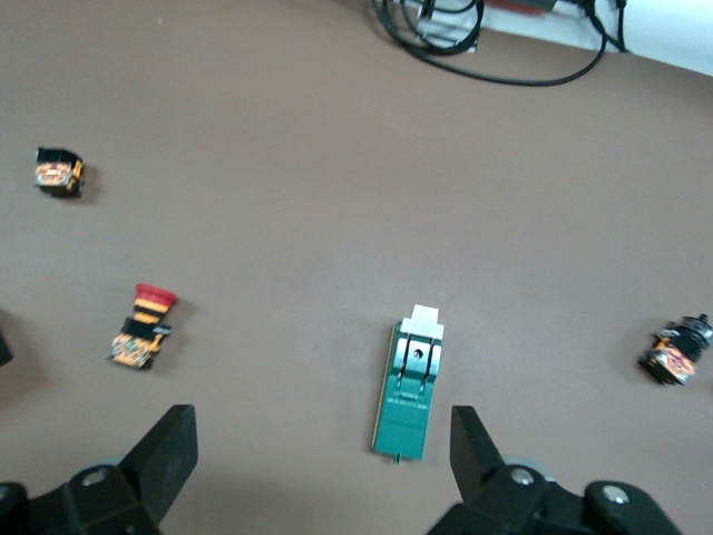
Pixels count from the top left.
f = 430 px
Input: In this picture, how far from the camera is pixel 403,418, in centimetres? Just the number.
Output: 38.4
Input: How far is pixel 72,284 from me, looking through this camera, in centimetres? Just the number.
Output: 43.0
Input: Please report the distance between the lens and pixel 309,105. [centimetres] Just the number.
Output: 49.9
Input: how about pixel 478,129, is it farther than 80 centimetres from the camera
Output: no
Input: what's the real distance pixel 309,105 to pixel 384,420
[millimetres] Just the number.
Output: 355
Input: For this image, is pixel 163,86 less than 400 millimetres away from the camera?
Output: no
